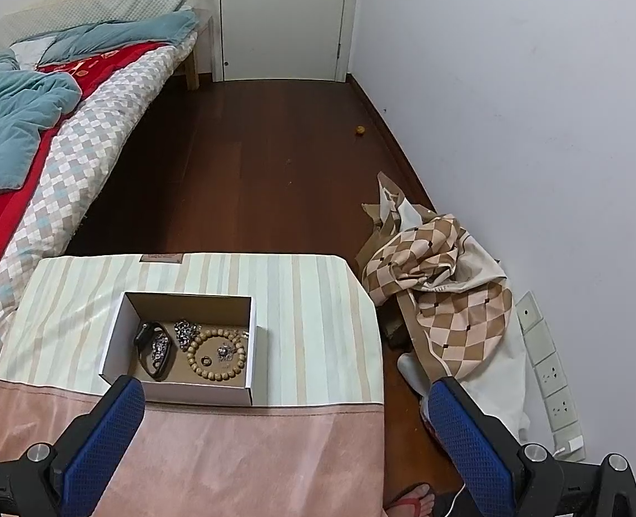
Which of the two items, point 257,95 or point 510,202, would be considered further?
point 257,95

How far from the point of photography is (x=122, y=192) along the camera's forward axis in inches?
48.96

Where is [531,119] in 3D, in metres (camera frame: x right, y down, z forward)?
(0.537, -0.350, 0.683)

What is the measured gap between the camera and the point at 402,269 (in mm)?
796

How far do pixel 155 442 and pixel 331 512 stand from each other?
0.223m

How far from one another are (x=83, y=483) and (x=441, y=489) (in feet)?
2.929

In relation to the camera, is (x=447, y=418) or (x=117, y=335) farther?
(x=117, y=335)

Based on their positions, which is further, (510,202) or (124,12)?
(124,12)

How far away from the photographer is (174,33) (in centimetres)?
132.6

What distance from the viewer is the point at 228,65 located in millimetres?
2002

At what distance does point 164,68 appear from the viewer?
1164mm

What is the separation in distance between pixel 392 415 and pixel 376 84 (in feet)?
5.518

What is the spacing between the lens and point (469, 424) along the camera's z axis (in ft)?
0.271

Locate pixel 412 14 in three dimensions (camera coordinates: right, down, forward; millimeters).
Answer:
(429, -1050, 1163)

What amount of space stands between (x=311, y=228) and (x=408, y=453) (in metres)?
0.807

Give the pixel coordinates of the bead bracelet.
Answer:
[199, 361]

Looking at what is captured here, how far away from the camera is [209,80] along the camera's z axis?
2.061m

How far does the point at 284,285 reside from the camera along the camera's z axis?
0.507 metres
